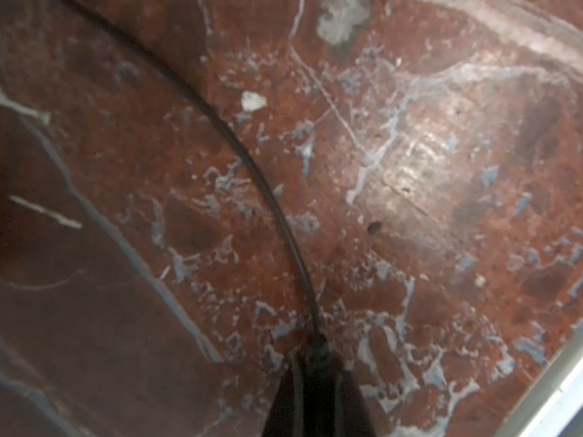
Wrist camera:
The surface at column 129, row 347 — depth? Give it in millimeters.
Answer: 100 mm
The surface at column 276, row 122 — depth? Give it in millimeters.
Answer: 82 mm
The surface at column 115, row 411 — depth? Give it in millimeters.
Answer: 105 mm
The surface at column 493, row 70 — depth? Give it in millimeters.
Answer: 78 mm
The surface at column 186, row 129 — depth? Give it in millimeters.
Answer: 83 mm
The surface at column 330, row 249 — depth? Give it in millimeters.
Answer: 91 mm
